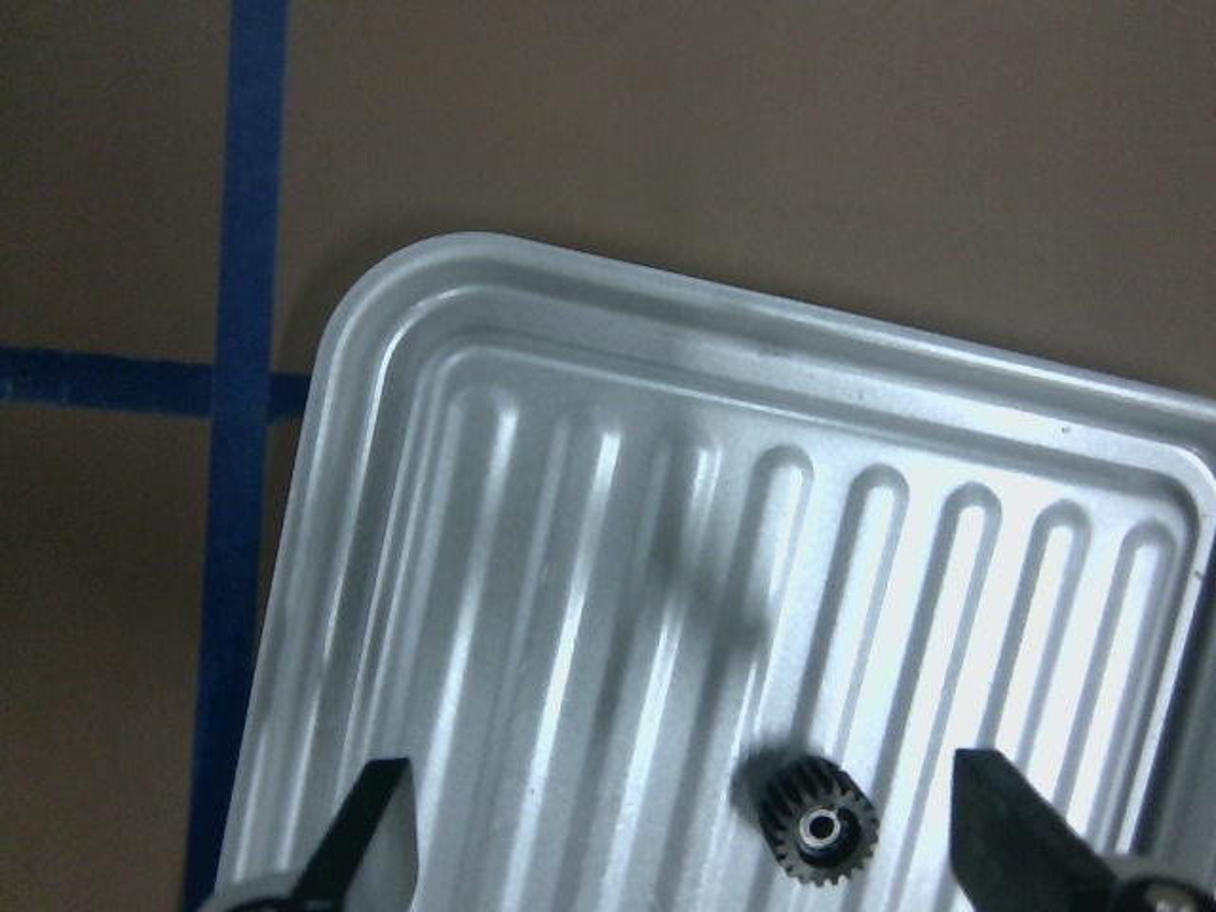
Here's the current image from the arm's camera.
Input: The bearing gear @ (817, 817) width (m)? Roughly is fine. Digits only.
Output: 0.02
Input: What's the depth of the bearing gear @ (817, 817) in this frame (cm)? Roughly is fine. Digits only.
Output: 18
